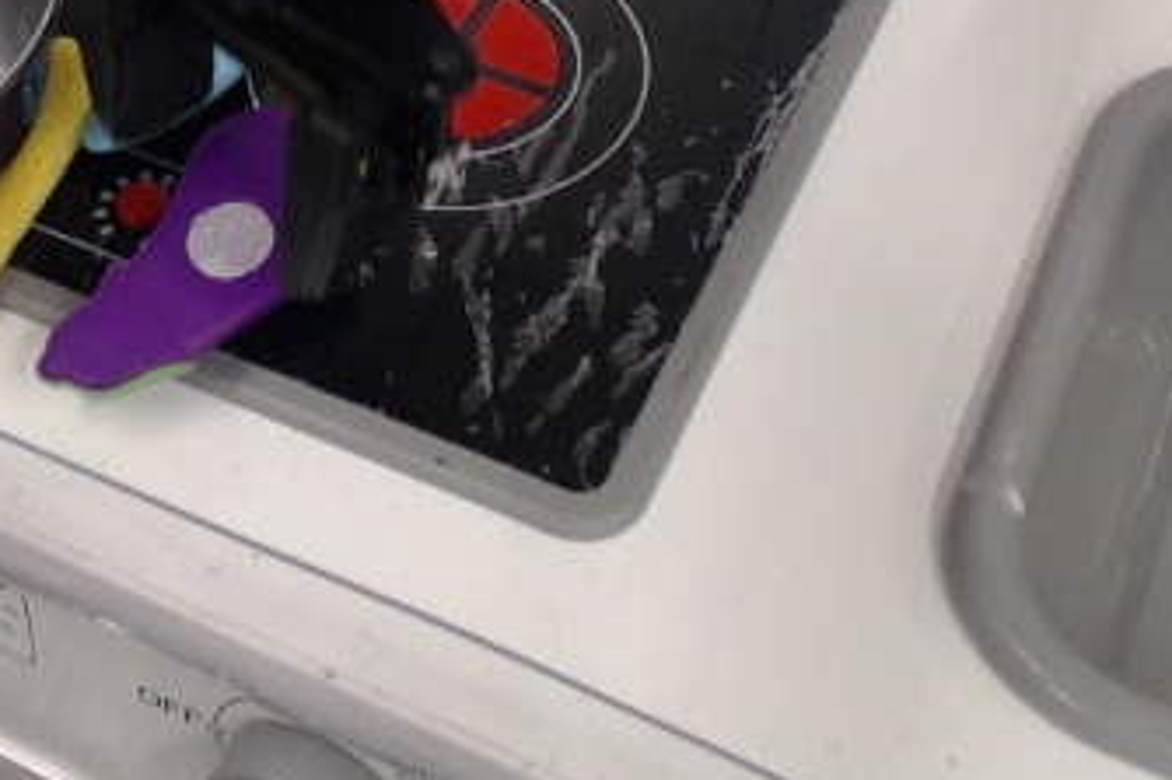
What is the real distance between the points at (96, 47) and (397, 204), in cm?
6.7
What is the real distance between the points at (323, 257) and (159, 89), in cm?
6.2
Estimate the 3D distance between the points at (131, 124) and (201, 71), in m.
0.019
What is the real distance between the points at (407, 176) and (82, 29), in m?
0.081
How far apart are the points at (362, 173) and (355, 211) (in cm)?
0.9
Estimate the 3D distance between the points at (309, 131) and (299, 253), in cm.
3.2
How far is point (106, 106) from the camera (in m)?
0.427
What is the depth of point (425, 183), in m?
0.371
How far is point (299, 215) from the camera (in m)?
0.389
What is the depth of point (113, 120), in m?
0.428
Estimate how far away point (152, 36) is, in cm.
42.1
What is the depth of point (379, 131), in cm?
37.1
